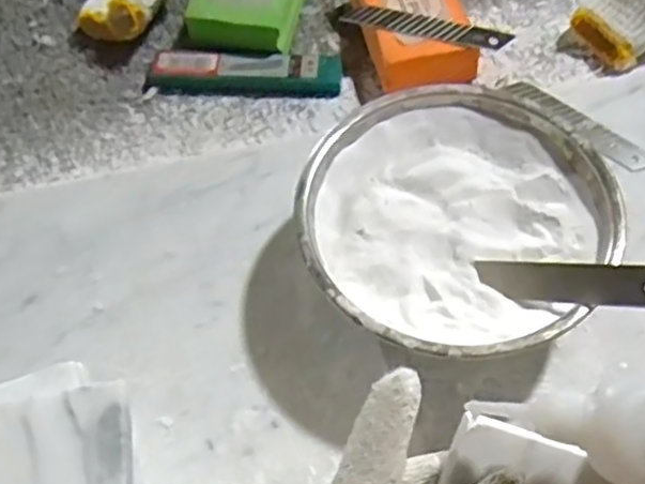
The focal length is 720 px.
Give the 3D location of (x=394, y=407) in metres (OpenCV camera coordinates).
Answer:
(0.024, 0.055, 0.236)

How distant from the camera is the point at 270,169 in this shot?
0.41m

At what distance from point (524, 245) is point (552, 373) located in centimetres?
6.3

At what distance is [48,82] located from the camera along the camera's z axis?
1.544ft

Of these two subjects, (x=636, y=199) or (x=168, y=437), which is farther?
(x=636, y=199)

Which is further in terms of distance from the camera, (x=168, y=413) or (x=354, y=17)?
(x=354, y=17)

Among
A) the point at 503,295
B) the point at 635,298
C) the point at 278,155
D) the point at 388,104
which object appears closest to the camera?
the point at 635,298

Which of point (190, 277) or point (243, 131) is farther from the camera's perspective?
point (243, 131)

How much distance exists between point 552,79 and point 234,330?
256 mm

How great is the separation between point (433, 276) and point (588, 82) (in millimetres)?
203

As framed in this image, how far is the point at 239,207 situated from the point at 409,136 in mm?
101

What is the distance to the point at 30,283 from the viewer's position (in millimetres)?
380

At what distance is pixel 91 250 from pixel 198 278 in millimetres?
59

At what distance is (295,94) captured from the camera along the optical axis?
0.45m

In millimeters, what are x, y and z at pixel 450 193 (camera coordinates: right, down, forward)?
(62, -24, 343)

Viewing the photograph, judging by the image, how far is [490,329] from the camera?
0.30 m

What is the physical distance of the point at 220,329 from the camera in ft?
1.17

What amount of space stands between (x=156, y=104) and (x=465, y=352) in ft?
0.87

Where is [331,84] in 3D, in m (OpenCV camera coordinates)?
(0.006, -0.097, 0.448)

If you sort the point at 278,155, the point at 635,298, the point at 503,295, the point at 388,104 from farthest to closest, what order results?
1. the point at 278,155
2. the point at 388,104
3. the point at 503,295
4. the point at 635,298

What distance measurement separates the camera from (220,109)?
450 millimetres

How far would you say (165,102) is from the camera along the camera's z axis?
45.6 centimetres

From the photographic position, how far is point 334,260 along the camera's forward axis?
0.33 meters
